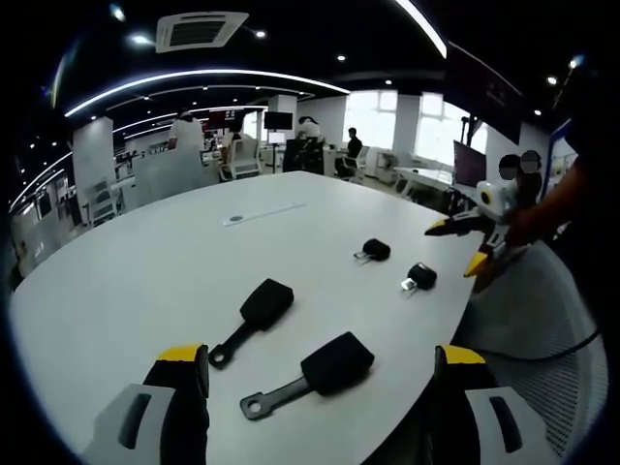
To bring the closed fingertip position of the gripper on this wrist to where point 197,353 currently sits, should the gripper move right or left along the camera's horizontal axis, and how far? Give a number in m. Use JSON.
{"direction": "left", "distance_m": 0.062}

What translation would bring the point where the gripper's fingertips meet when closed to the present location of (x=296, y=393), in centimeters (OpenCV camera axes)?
(-2.8, 10.2, 6.6)

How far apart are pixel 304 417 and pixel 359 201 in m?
0.740

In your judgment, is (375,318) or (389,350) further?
(375,318)

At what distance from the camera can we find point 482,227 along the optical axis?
0.296 meters

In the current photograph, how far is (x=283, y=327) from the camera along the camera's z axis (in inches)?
10.50

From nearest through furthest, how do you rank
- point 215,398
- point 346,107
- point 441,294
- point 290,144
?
point 215,398, point 441,294, point 290,144, point 346,107

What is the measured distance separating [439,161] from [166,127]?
7.765 meters

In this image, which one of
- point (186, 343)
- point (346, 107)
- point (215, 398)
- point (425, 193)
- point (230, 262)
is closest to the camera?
point (215, 398)

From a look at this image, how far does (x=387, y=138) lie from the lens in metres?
4.580

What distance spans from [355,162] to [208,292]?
169.39 inches

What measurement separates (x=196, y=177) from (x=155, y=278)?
3.225ft

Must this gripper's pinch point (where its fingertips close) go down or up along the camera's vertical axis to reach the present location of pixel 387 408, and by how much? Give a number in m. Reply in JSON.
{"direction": "down", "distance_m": 0.122}

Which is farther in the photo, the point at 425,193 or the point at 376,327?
the point at 425,193

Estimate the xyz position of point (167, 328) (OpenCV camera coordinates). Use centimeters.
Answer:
(-23.0, 12.4, 22.9)

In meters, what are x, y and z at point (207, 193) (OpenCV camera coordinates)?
(-0.512, -0.247, 0.820)

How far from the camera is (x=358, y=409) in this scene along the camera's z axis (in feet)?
0.556

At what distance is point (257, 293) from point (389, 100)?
19.035 feet

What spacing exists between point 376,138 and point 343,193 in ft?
16.342

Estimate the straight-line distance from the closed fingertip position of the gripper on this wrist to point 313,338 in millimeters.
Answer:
154

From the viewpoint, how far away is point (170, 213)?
615 mm

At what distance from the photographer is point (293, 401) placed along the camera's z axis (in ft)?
0.578

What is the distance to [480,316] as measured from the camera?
0.806ft

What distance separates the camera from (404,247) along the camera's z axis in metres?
0.481

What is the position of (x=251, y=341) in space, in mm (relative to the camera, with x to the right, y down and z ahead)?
(-90, 125, 241)

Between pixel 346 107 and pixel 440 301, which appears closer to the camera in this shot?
pixel 440 301

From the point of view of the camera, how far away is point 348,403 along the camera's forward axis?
0.176m
